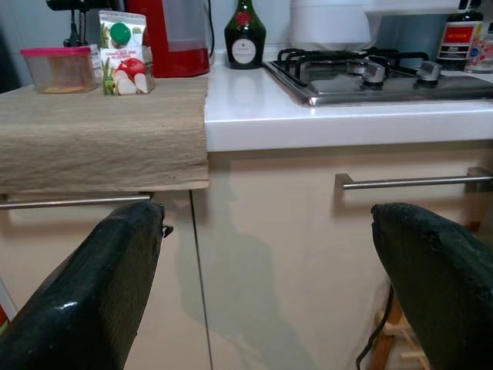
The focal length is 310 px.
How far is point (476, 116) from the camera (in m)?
0.347
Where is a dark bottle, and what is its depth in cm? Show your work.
Pixel: (244, 35)
Edge pixels: (224, 34), (266, 34)
Size in the image = 266 - 224 = 42 px
True size ≈ 9.4 cm
Depth = focal length * true size / size in the image = 310 * 9.4 / 42 = 69.4 cm
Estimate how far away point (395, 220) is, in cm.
8.8
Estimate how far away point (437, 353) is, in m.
0.071
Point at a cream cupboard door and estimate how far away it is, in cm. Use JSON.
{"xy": [308, 254], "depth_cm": 43.5}
